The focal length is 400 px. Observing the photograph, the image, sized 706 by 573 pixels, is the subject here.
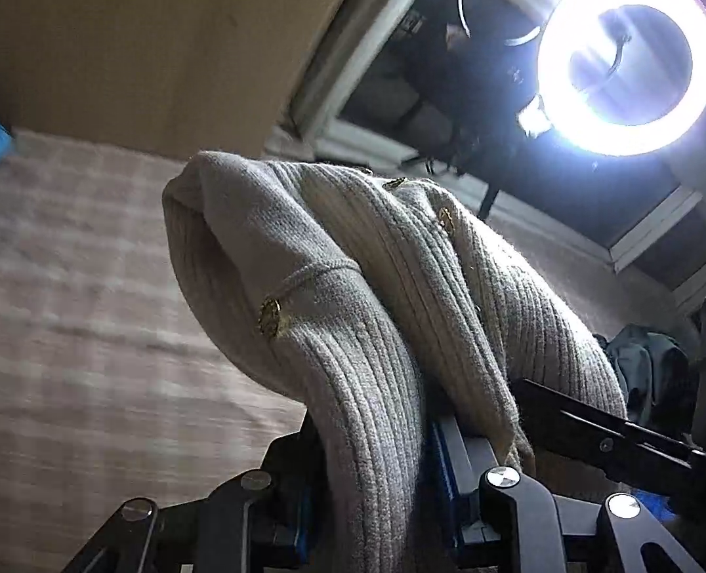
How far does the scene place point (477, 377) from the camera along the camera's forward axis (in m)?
0.09

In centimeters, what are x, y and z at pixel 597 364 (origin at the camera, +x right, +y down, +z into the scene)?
(8.2, 2.6, 11.6)

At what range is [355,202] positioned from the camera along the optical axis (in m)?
0.11

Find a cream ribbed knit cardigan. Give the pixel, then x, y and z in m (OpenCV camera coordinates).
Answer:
[362,337], at (0.002, 0.012, 0.091)

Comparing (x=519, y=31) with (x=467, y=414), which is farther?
(x=519, y=31)

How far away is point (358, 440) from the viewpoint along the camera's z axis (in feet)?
0.26

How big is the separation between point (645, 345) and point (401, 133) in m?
0.46

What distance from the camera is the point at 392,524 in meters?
0.07

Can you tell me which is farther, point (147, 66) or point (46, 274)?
point (147, 66)

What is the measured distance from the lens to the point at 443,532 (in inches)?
2.84

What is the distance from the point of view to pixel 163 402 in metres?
0.21

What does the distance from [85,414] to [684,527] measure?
0.29 metres

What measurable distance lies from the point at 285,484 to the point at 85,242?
0.771ft

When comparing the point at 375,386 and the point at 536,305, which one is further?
the point at 536,305

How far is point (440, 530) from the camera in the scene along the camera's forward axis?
0.248ft

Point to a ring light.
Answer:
[626,61]

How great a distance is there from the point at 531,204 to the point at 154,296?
0.76 m

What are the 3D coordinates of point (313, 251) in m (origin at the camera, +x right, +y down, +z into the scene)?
(-0.009, -0.008, 0.095)

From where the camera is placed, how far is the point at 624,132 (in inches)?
16.40
